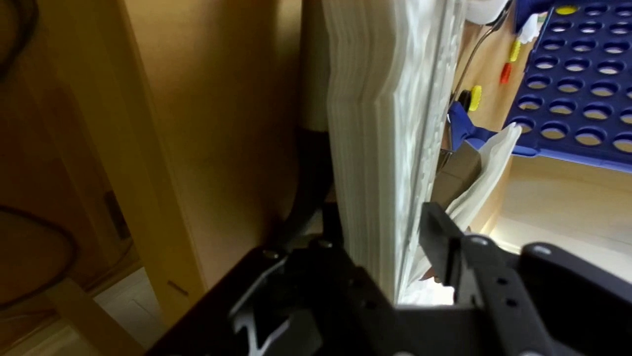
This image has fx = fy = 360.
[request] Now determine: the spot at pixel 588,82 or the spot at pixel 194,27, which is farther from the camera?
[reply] The spot at pixel 588,82.
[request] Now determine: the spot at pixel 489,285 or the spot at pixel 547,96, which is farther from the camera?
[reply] The spot at pixel 547,96.
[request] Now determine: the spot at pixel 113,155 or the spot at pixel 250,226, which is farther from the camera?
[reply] The spot at pixel 250,226.
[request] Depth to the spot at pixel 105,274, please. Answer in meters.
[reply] 0.910 m.
